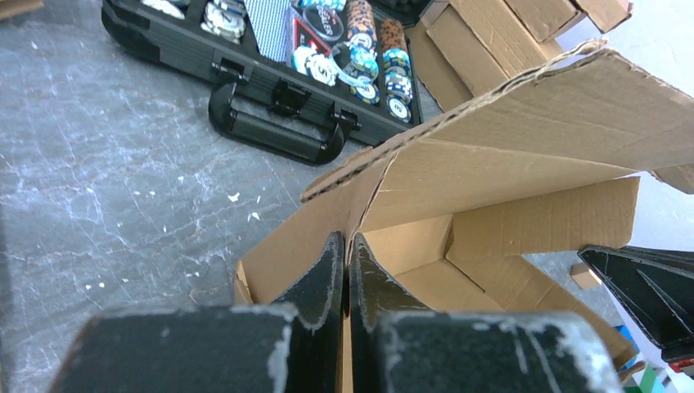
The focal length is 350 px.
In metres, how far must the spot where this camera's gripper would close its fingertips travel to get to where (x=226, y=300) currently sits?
0.170

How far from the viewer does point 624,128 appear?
146 millimetres

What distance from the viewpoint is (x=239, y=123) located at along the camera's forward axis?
1.082ft

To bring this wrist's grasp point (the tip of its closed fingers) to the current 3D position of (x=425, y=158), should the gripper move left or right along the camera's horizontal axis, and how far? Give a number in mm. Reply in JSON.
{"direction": "right", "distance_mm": 34}

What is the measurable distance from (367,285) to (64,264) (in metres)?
0.242

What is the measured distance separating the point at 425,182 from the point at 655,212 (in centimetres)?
60.8

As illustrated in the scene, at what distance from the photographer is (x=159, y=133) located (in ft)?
1.010

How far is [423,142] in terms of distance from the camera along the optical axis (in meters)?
0.135

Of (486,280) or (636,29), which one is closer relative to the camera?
(486,280)

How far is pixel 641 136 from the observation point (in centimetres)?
15.8

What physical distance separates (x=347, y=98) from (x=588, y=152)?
239 millimetres

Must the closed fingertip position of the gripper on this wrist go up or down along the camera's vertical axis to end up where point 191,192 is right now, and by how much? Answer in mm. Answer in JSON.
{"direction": "up", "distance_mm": 23}

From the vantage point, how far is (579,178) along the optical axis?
0.252m

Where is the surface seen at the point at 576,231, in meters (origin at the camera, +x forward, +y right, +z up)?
(0.282, 0.180, -0.027)

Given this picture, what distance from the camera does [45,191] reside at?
245 millimetres

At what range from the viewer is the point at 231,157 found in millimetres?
334

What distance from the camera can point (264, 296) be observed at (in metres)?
0.233

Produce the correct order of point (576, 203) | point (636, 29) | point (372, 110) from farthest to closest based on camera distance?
point (636, 29)
point (372, 110)
point (576, 203)

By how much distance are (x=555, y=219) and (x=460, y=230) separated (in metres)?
0.095

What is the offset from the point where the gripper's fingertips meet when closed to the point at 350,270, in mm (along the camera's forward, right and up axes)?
(-44, 1, -3)

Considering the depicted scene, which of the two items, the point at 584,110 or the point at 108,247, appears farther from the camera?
the point at 108,247

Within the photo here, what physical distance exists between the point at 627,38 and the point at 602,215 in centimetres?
51.8

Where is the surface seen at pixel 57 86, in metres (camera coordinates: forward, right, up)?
(0.279, -0.235, 0.089)

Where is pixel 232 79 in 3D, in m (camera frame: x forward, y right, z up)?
(0.314, -0.107, 0.105)

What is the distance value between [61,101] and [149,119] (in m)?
0.061

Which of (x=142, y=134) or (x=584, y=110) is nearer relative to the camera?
(x=584, y=110)

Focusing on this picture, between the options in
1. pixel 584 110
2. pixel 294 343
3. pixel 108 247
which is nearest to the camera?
pixel 294 343
